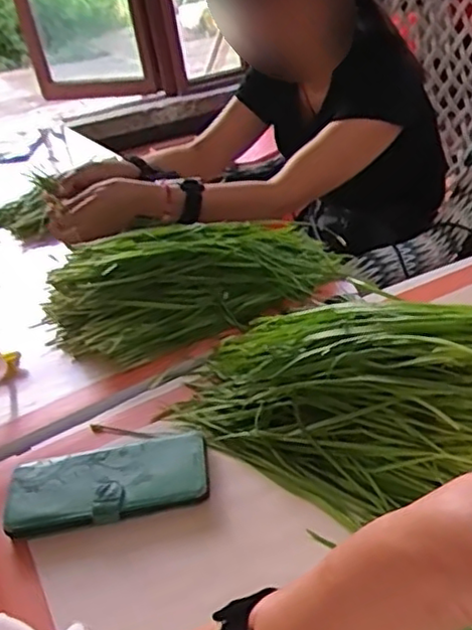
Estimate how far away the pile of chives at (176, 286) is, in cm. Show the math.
Edge pixels: (54, 341), (322, 243)
Real size ≈ 34.1 cm
Apparent size = √((322 - 54)² + (341 - 243)²) = 285 px
Focal length ≈ 660 px
Depth = focal length × real size / apparent size = 660 × 34.1 / 285 = 79.0 cm
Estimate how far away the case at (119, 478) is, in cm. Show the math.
Edge pixels: (3, 508), (207, 465)
Real size ≈ 17.6 cm
Apparent size = √((207 - 3)² + (508 - 465)²) = 208 px
Depth = focal length × real size / apparent size = 660 × 17.6 / 208 = 55.8 cm
